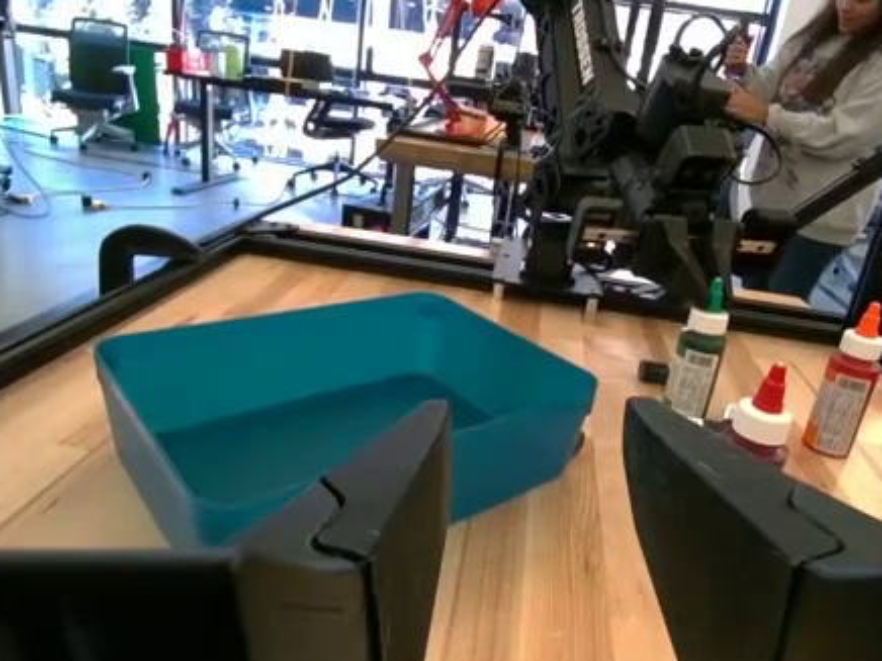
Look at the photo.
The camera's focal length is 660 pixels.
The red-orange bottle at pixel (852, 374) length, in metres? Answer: 0.117
